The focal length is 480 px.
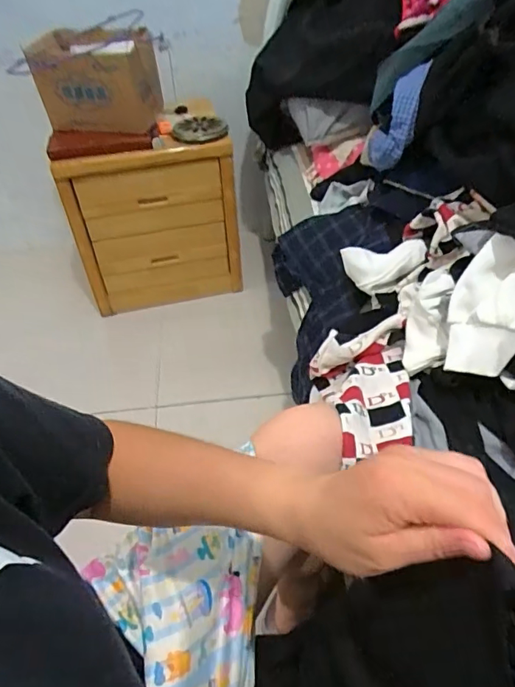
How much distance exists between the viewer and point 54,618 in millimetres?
264

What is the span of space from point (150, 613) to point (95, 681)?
21.0 centimetres

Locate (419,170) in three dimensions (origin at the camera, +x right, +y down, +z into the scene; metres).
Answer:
(0.253, -0.269, 0.751)

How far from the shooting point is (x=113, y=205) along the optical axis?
1.27m

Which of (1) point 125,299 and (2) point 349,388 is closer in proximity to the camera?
(2) point 349,388

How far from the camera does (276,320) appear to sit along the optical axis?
1408 millimetres

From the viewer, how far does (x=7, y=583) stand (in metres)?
0.24

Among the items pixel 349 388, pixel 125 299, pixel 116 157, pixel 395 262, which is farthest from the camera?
pixel 125 299

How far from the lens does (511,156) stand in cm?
57.2

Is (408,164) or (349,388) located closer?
(349,388)

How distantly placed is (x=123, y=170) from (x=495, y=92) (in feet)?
2.90

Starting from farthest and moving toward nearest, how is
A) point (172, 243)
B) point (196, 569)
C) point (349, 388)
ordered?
1. point (172, 243)
2. point (349, 388)
3. point (196, 569)

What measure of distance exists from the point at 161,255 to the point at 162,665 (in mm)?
1110

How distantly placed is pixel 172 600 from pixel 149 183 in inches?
40.39

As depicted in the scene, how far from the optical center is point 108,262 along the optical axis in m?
1.41

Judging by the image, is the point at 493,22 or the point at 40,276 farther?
the point at 40,276

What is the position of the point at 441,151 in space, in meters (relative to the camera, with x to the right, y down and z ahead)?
(0.266, -0.277, 0.697)

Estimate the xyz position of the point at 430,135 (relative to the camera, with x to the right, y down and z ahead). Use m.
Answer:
(0.251, -0.301, 0.696)

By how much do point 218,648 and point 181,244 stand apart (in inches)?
43.69

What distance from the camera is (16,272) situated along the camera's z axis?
5.933 ft

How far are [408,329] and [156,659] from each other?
50.2 centimetres

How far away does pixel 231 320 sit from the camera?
1.51m

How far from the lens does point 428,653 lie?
1.089 feet
